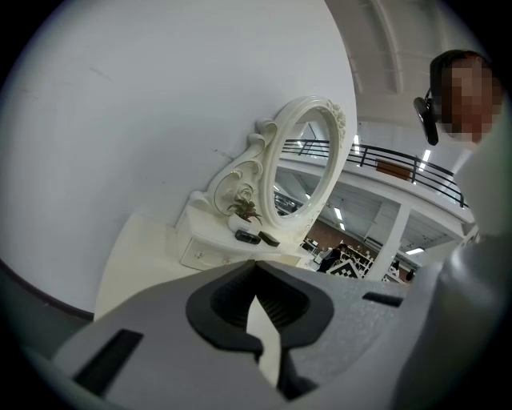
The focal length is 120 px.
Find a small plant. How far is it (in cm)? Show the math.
Position in the image: (244, 208)
Edge pixels: (234, 203), (259, 216)
Size in pixels = sqrt((259 - 234)**2 + (216 - 203)**2) = 28 px
True size ~ 7.7 cm
Distance = focal length * true size / size in pixels = 120 * 7.7 / 28 = 33.0 cm
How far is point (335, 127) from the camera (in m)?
0.522
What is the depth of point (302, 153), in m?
3.600
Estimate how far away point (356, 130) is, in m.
0.833
